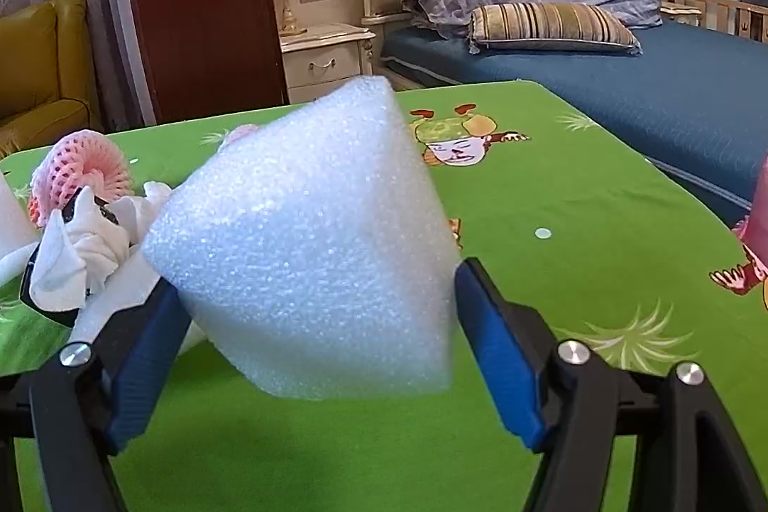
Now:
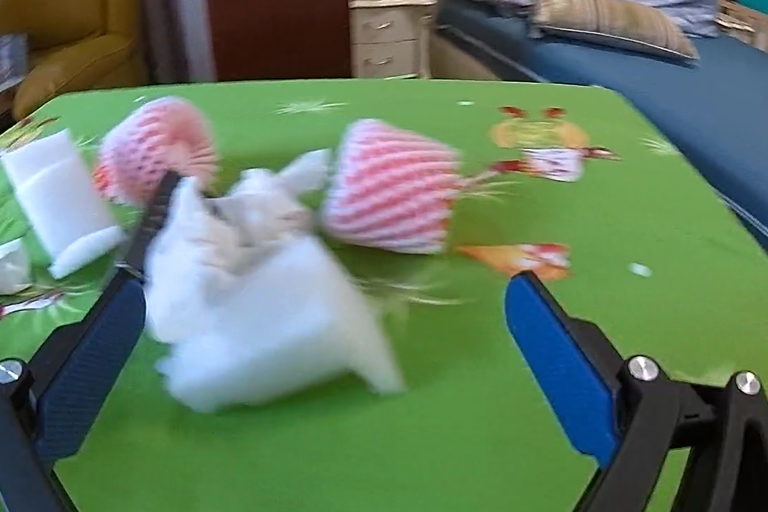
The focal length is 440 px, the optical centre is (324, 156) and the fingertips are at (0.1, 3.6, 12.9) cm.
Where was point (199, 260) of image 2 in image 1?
[85, 247]
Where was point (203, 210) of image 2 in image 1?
[92, 211]
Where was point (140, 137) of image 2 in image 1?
[56, 165]
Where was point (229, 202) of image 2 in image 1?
[120, 205]
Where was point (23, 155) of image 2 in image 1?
out of view
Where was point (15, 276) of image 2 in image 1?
out of view
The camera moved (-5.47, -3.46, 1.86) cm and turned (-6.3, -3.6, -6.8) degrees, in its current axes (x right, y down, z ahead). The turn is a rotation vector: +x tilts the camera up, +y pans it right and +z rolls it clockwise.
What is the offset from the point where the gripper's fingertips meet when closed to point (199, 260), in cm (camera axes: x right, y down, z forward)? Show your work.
Match in image 1: (85, 247)
Lens distortion: large, but it mostly cancels out here
Without the rotation = (85, 247) rotated by (6.3, 3.6, 6.8) degrees = (117, 170)
Parallax in y = 170 − 260 = -90 px
Pixels from centre = 170 − 156 = 14 px
Depth = (focal length × move down − pixels from centre × move ahead) ÷ parallax = (440 × (-3.46) − 14 × 1.86) ÷ (-90) = (-1522.4 − 26.04) ÷ (-90) = -1548.44 ÷ (-90) = 17.2 cm
Right of the camera ≈ -5.1 cm
Down from the camera ≈ 4.3 cm
Offset = (right, down, depth) − fingertips = (-5.1, 4.3, 17.2) − (0.1, 3.6, 12.9) = (-5.2, 0.7, 4.3) cm
Between the fingers? no
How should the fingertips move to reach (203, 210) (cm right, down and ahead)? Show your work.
Match in image 1: (92, 211)
Lens distortion: too large to triangulate
Estimated depth ≈ 20.4 cm
Right of the camera ≈ -5.8 cm
Down from the camera ≈ 2.6 cm
Offset = (right, down, depth) − fingertips = (-5.8, 2.6, 20.4) − (0.1, 3.6, 12.9) = (-5.9, -1.0, 7.5) cm
Between the fingers? no
